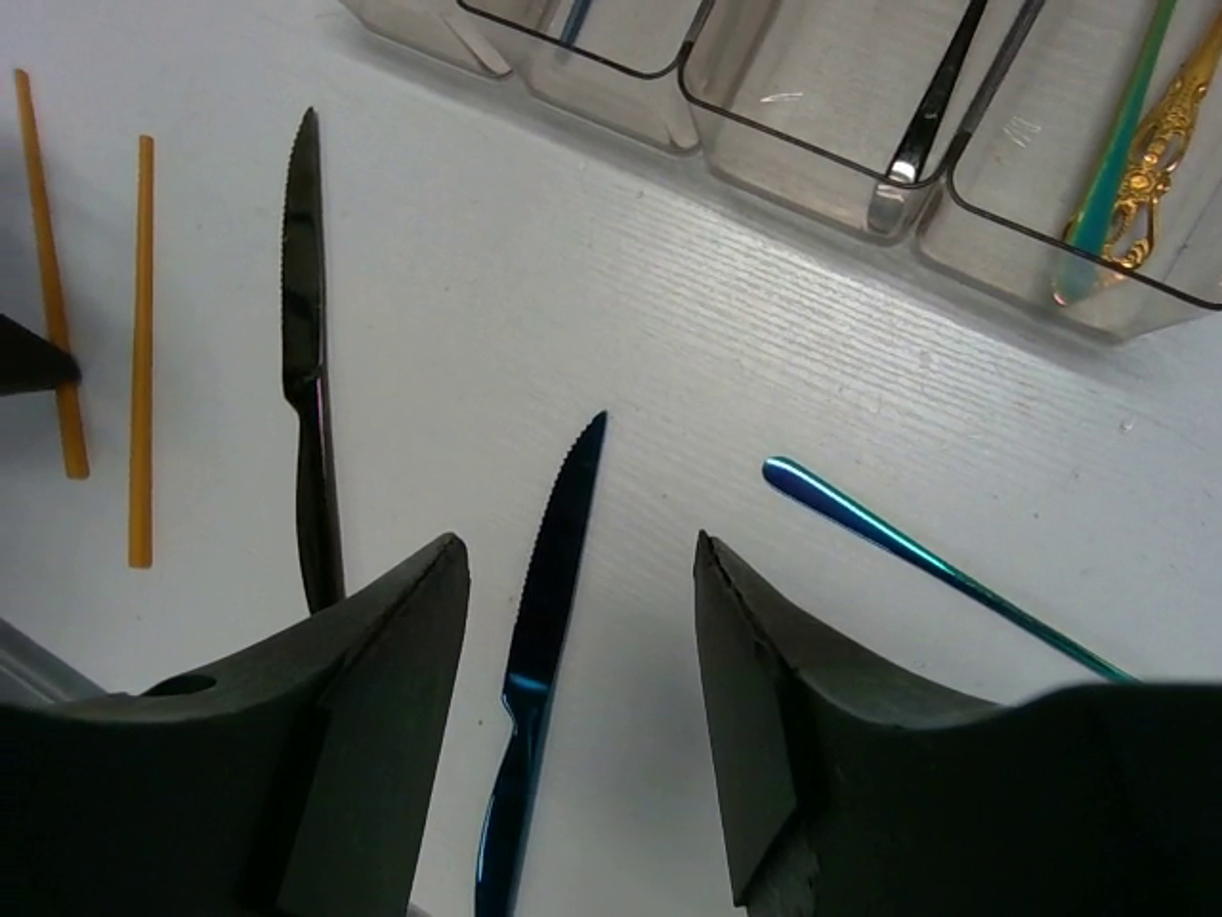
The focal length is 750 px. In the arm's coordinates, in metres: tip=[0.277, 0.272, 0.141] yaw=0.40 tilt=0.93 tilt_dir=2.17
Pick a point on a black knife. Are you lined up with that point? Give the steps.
Black knife: pixel (306, 383)
Where the gripper would land, going straight down: (682, 522)
Error right in the picture ≈ -0.153 m
Error up in the picture ≈ 0.054 m
Picture right, in the arm's axes = (cos(yaw), sin(yaw)) = (cos(0.40), sin(0.40)) = (0.921, 0.389)
Picture up, in the arm's axes = (-sin(yaw), cos(yaw)) = (-0.389, 0.921)
Move = error right · picture right + error up · picture up = -0.153 · (0.921, 0.389) + 0.054 · (-0.389, 0.921) = (-0.162, -0.010) m
New position = tip + move = (0.277, 0.272) + (-0.162, -0.010) = (0.115, 0.262) m
Length of the move = √((-0.162)² + (-0.010)²) = 0.162 m
Lined up (within 0.02 m)? 0.162 ≥ 0.02, so no
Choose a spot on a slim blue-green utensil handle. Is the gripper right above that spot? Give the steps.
Slim blue-green utensil handle: pixel (917, 554)
Where the gripper would land, going straight down: (682, 522)
Error right in the picture ≈ 0.080 m
Error up in the picture ≈ -0.010 m
Picture right, in the arm's axes = (cos(yaw), sin(yaw)) = (cos(0.40), sin(0.40)) = (0.921, 0.389)
Picture up, in the arm's axes = (-sin(yaw), cos(yaw)) = (-0.389, 0.921)
Move = error right · picture right + error up · picture up = 0.080 · (0.921, 0.389) + (-0.010) · (-0.389, 0.921) = (0.078, 0.022) m
New position = tip + move = (0.277, 0.272) + (0.078, 0.022) = (0.355, 0.294) m
Length of the move = √(0.078² + 0.022²) = 0.081 m
Lined up (within 0.02 m)? 0.081 ≥ 0.02, so no
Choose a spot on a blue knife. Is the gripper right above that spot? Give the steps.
Blue knife: pixel (545, 612)
Where the gripper would land, going straight down: (682, 522)
Error right in the picture ≈ -0.052 m
Error up in the picture ≈ -0.036 m
Picture right, in the arm's axes = (cos(yaw), sin(yaw)) = (cos(0.40), sin(0.40)) = (0.921, 0.389)
Picture up, in the arm's axes = (-sin(yaw), cos(yaw)) = (-0.389, 0.921)
Move = error right · picture right + error up · picture up = -0.052 · (0.921, 0.389) + (-0.036) · (-0.389, 0.921) = (-0.034, -0.053) m
New position = tip + move = (0.277, 0.272) + (-0.034, -0.053) = (0.243, 0.219) m
Length of the move = √((-0.034)² + (-0.053)²) = 0.063 m
Lined up (within 0.02 m)? 0.063 ≥ 0.02, so no
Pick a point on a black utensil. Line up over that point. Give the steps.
Black utensil: pixel (936, 115)
Where the gripper would land, going straight down: (682, 522)
Error right in the picture ≈ 0.086 m
Error up in the picture ≈ 0.136 m
Picture right, in the arm's axes = (cos(yaw), sin(yaw)) = (cos(0.40), sin(0.40)) = (0.921, 0.389)
Picture up, in the arm's axes = (-sin(yaw), cos(yaw)) = (-0.389, 0.921)
Move = error right · picture right + error up · picture up = 0.086 · (0.921, 0.389) + 0.136 · (-0.389, 0.921) = (0.026, 0.159) m
New position = tip + move = (0.277, 0.272) + (0.026, 0.159) = (0.303, 0.431) m
Length of the move = √(0.026² + 0.159²) = 0.161 m
Lined up to begin with (within 0.02 m)? 0.161 ≥ 0.02, so no
